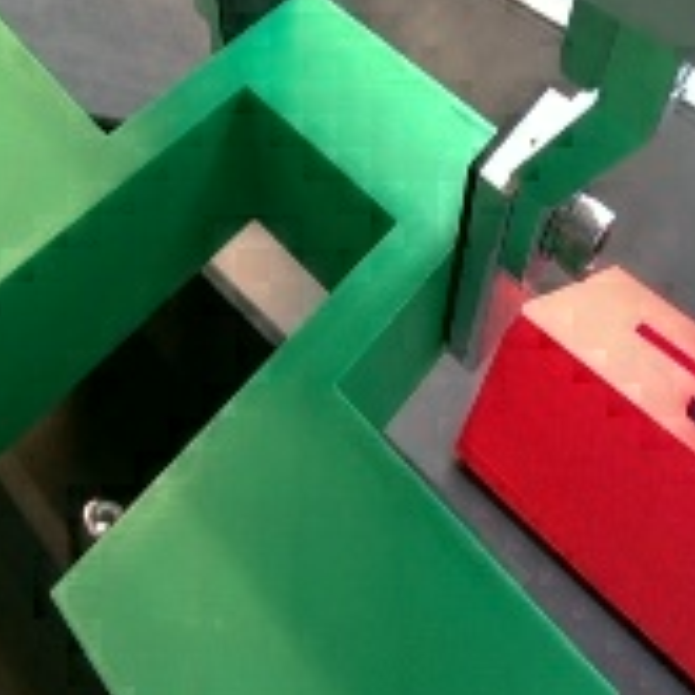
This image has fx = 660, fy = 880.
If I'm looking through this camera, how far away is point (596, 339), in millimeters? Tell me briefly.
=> The z-distance from the camera to point (596, 339) is 263 millimeters.
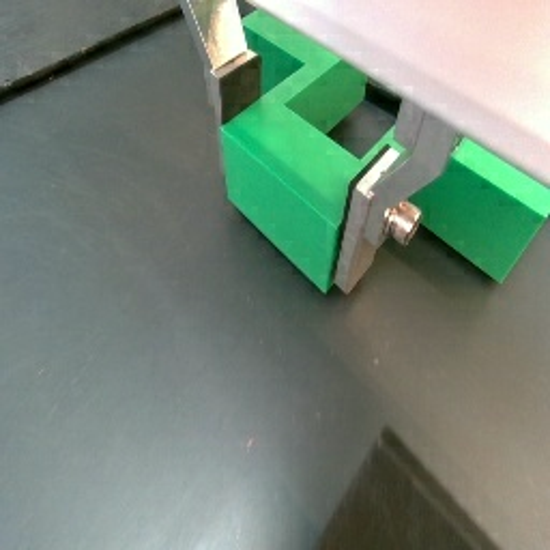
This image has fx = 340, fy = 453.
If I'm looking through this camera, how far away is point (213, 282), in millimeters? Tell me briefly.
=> The z-distance from the camera to point (213, 282) is 147 millimeters.
